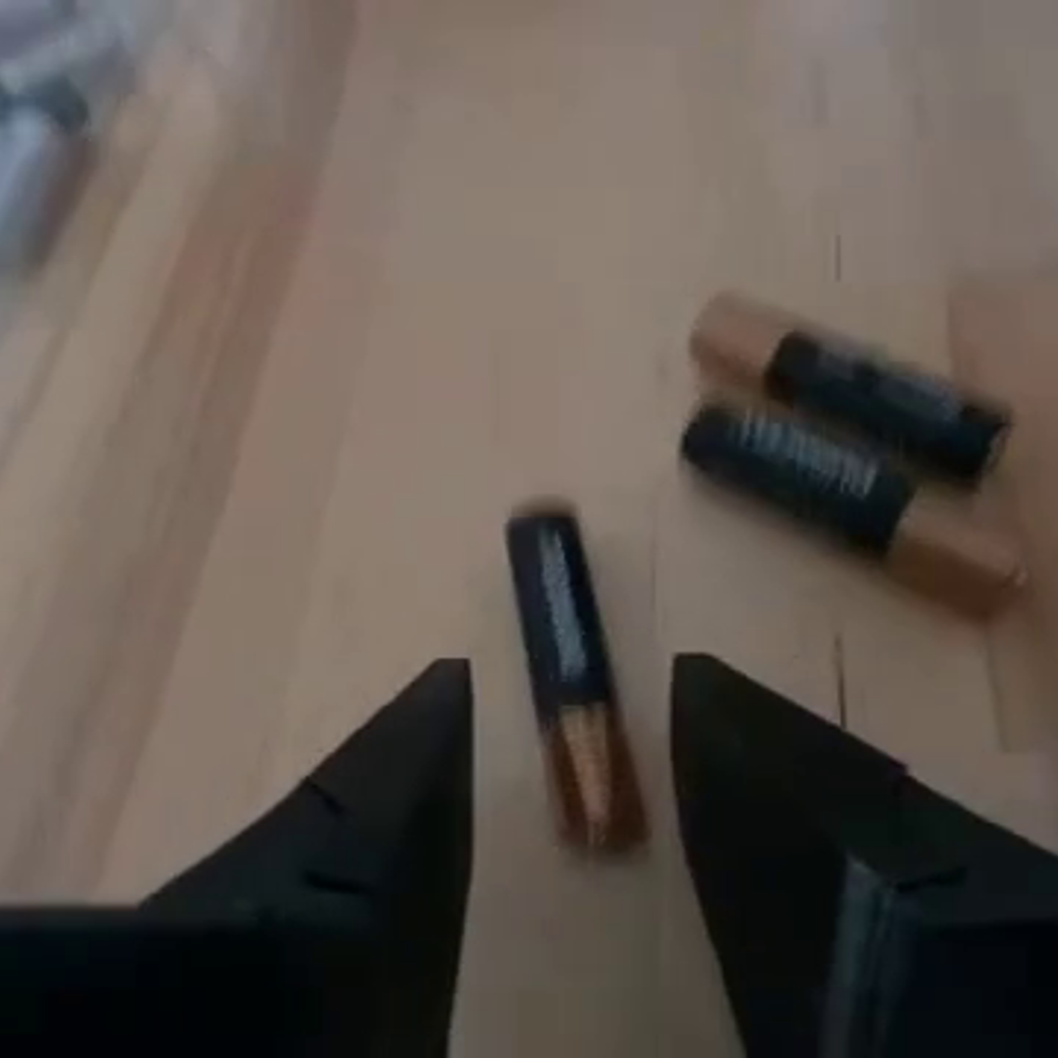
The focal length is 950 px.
Prompt: True or false: from the camera, it is false that the black-and-copper battery located at <565, 645> is right of the small copper-coloured battery located at <827, 483>?
Response: true

Prompt: When the wrist drifts right in the image from above the black-and-copper battery located at <565, 645>, is it going toward or away from the small copper-coloured battery located at <827, 483>?
Response: toward

